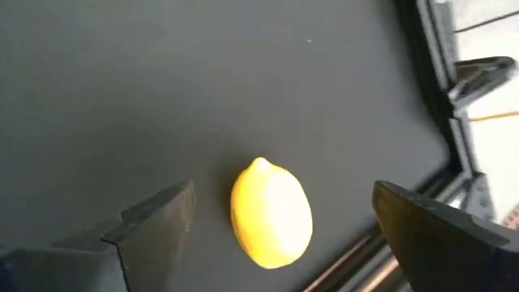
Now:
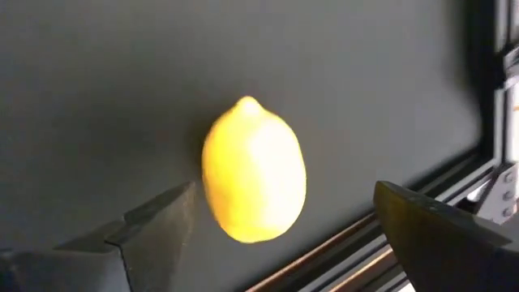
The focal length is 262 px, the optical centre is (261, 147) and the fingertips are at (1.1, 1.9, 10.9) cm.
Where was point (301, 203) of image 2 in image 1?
[309, 235]
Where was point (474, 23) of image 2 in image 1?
[420, 70]
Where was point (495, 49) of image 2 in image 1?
[440, 87]
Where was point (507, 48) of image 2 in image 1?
[450, 85]
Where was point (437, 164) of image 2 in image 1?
[419, 182]
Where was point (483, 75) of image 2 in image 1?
[437, 109]
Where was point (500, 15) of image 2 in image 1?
[436, 62]
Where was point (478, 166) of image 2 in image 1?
[453, 179]
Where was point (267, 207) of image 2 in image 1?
[283, 240]
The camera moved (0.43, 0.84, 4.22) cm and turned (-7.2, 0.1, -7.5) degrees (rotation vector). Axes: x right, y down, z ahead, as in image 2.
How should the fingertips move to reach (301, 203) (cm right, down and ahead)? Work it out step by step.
Same point in image 1: (309, 235)
Lens distortion: small
With the camera's turn undone = (309, 235) rotated by (7.2, -0.1, 7.5) degrees = (298, 205)
Shift in x = 298 - 301 = -3 px, too small to triangulate
Depth by eye ~ 12.5 cm
Right of the camera = (x - centre x) * depth / focal length = (301 - 261) * 12.5 / 262 = 1.9 cm
Down from the camera = (y - centre y) * depth / focal length = (203 - 147) * 12.5 / 262 = 2.7 cm
From the fingertips = (right, down, depth) - fingertips = (1.9, 2.7, 12.5) - (1.1, 1.9, 10.9) = (0.8, 0.8, 1.6) cm
Would the fingertips close on that exact spot? maybe
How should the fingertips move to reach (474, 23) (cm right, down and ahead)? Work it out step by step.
Same point in image 1: (420, 70)
Lens distortion: small
With the camera's turn undone = (420, 70) rotated by (7.2, -0.1, 7.5) degrees = (437, 56)
Shift in x = 437 - 474 = -37 px
Pixels from centre = 437 - 261 = 176 px
Depth = (focal length * move right - pixels from centre * move ahead) / shift = (262 * 0.43 - 176 * 4.22) / (-37) = (112.66 - 742.72) / (-37) = -630.06 / (-37) = 17.0 cm
Right of the camera ~ 14.0 cm
Down from the camera ~ -8.1 cm
From the fingertips = (right, down, depth) - fingertips = (14.0, -8.1, 17.0) - (1.1, 1.9, 10.9) = (12.9, -10.0, 6.1) cm
Would the fingertips close on that exact spot? no
